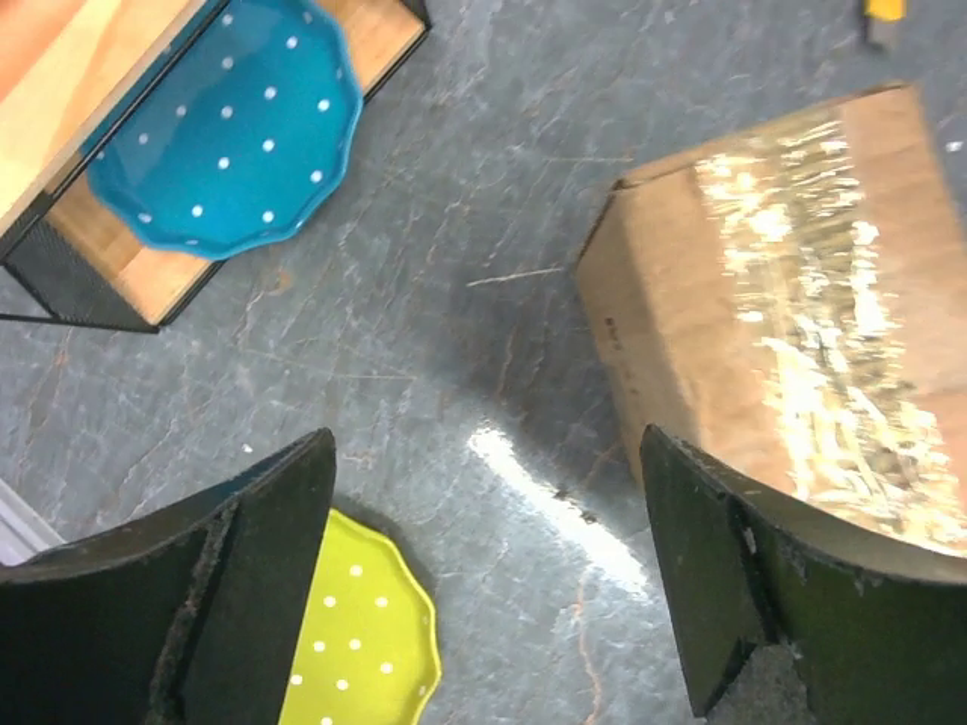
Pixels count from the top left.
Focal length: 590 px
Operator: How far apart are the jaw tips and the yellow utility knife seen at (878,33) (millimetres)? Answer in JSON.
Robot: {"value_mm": 436}
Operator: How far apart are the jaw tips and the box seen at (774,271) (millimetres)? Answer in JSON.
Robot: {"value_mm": 114}
